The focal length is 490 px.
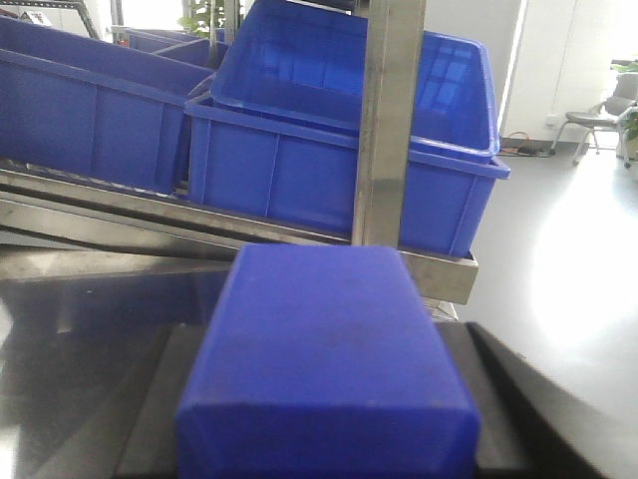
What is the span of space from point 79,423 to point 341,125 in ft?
1.607

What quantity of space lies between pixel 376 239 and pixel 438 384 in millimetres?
621

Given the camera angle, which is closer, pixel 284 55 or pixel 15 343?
pixel 15 343

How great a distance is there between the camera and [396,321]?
0.279ft

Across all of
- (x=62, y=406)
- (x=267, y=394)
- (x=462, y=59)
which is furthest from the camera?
(x=462, y=59)

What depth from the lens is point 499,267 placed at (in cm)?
236.4

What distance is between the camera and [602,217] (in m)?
3.045

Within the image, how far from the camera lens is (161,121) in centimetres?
77.5

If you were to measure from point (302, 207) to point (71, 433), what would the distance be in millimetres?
448

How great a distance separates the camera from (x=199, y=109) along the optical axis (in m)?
0.706

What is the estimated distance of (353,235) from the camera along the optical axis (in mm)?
700

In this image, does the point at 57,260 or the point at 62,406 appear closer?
the point at 62,406

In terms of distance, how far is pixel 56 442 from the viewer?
0.383m

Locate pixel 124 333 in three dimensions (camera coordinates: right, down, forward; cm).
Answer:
(-20.7, 12.0, 52.8)

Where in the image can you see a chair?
(608,110)

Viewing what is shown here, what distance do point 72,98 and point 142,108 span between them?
10.3 cm

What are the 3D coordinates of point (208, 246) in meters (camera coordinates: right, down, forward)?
(-0.160, 0.037, 0.724)

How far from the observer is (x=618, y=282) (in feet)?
7.422
